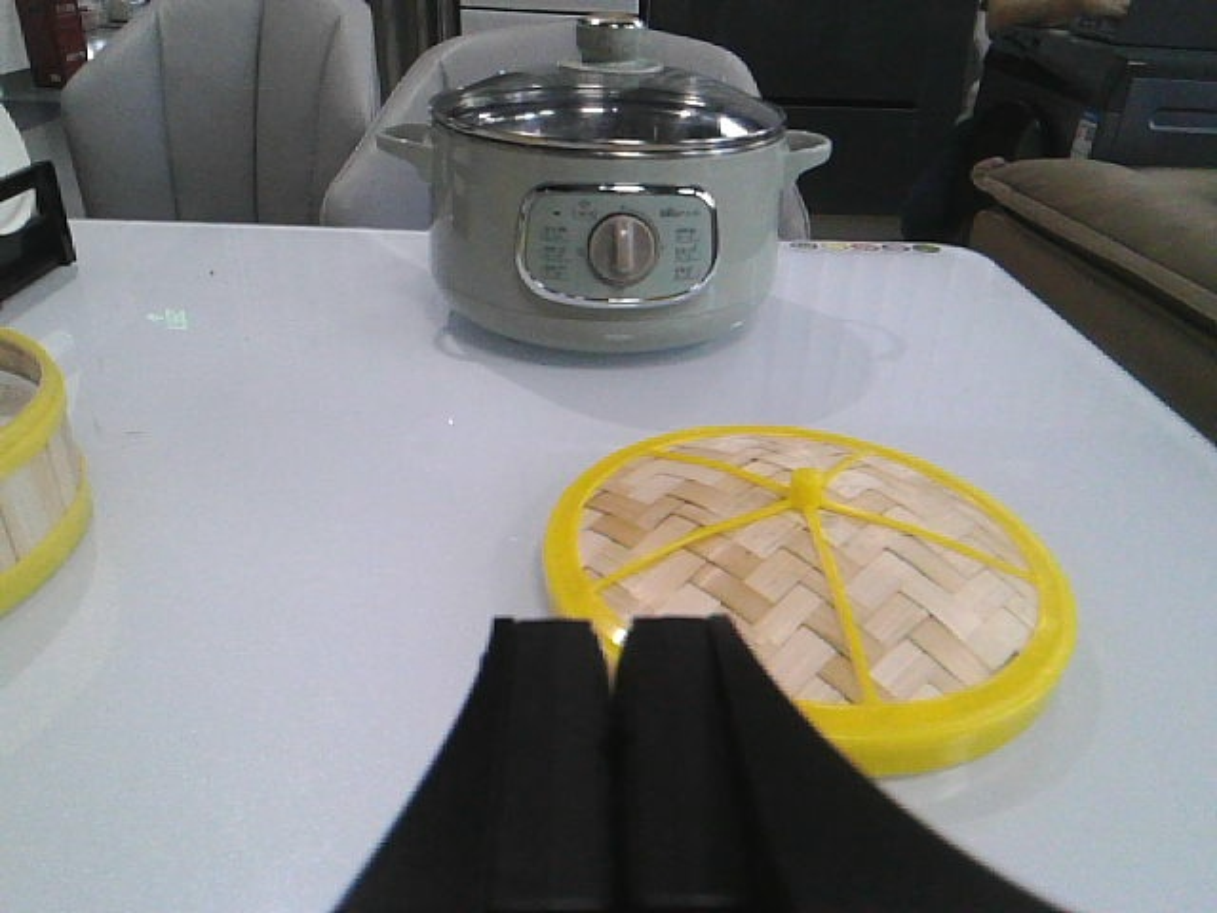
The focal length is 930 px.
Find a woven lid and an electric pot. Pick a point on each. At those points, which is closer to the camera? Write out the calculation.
Woven lid: pixel (894, 598), depth ≈ 35.9 cm
Electric pot: pixel (605, 181), depth ≈ 54.3 cm
Comparison: 35.9 < 54.3
Closer to the camera: woven lid
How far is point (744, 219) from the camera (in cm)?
58.9
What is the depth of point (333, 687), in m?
0.350
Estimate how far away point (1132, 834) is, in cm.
30.6
